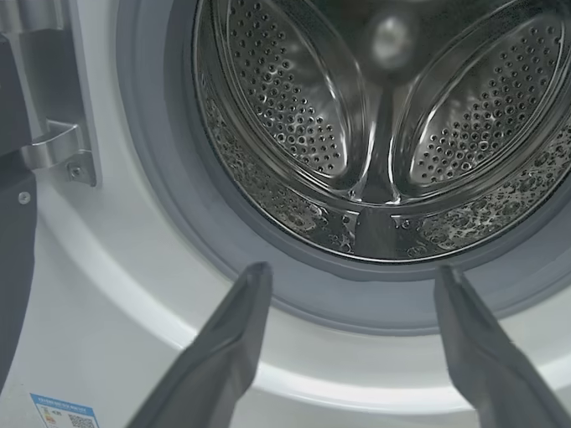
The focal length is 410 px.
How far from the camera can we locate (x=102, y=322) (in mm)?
371

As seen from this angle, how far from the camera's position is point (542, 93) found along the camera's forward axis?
51.3cm

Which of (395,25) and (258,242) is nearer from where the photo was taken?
(258,242)

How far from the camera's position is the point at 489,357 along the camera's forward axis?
6.6 centimetres

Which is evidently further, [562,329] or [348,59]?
[348,59]

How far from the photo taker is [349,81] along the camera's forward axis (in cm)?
62.4

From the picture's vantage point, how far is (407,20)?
556mm

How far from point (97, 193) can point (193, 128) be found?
84 mm

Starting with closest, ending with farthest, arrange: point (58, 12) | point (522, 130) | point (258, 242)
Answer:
point (58, 12)
point (258, 242)
point (522, 130)

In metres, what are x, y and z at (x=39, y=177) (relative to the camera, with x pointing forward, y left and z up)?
(0.322, 0.168, 0.023)

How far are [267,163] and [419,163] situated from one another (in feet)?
0.78

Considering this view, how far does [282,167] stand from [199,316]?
36.9cm

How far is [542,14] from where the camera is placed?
0.48 metres

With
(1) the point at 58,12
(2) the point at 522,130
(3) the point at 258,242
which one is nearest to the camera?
(1) the point at 58,12

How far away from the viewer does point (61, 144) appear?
290 millimetres

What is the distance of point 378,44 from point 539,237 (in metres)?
0.40

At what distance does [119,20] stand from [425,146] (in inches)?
18.37

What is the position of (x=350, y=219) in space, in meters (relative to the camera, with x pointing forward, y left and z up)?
(0.680, -0.110, -0.009)

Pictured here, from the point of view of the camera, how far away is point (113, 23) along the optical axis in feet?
0.84

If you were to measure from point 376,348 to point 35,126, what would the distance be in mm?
295

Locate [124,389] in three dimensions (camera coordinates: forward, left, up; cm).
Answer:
(42.4, 15.8, -17.6)

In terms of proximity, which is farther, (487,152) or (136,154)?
(487,152)

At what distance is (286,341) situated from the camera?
1.199 ft
